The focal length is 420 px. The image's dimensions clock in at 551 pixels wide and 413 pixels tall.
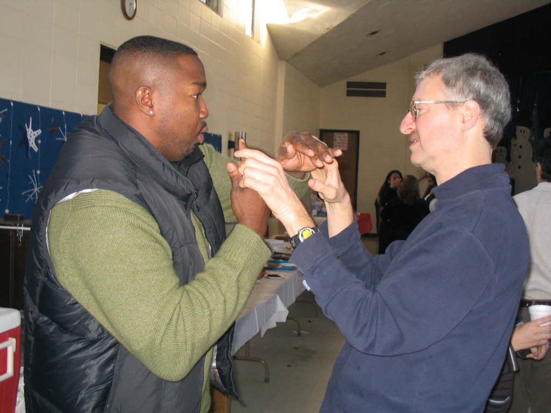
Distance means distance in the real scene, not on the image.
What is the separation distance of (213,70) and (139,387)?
4779 millimetres

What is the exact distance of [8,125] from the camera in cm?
267

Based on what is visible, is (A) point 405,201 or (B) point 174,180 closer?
(B) point 174,180

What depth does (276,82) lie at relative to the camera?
306 inches

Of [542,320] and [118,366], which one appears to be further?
[542,320]

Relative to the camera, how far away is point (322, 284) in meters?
0.95

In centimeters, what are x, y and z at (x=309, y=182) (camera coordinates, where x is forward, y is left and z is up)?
(115, -9, 6)

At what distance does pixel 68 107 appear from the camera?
312cm

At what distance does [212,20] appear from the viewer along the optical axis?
511cm

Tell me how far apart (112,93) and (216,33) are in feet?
14.7

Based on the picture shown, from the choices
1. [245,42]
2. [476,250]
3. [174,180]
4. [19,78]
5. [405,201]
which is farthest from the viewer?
[245,42]

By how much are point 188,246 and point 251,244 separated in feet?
0.56

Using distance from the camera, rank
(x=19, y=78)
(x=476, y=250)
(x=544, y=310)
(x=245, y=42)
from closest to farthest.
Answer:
(x=476, y=250), (x=544, y=310), (x=19, y=78), (x=245, y=42)

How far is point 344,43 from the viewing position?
8047 millimetres

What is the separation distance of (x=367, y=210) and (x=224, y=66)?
257 inches

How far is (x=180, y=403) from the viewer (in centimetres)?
102

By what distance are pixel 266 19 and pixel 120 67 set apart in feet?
20.4

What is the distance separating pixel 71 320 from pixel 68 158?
1.17ft

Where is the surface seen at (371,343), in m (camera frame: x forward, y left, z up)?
(0.90, -0.20, -0.29)

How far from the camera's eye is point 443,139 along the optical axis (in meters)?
1.10

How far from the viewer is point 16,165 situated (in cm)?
277

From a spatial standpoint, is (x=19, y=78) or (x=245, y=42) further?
(x=245, y=42)

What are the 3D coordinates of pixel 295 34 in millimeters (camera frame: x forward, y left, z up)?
(7047, -335, 2864)
